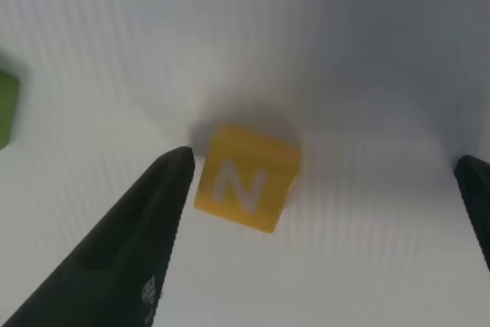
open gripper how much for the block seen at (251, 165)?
2.8 cm
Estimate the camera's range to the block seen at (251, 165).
11.3 cm
